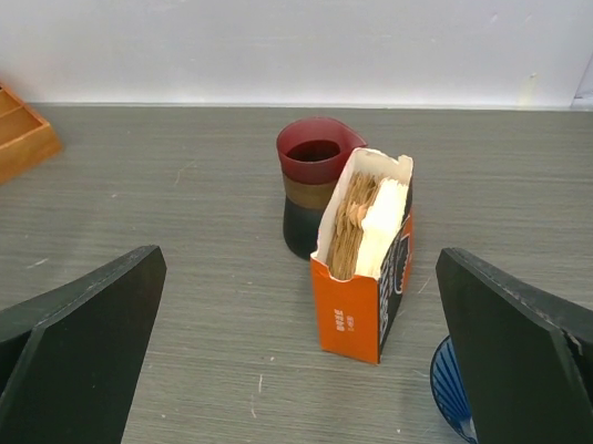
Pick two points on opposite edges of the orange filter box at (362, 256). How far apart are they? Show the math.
True size: about 17.6 cm
Edges: (336, 352), (389, 158)
Size in the image = sqrt((389 - 336)^2 + (352 - 158)^2) = 201 px
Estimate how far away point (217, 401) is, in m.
0.411
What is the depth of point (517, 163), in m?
0.594
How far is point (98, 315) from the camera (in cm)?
10.5
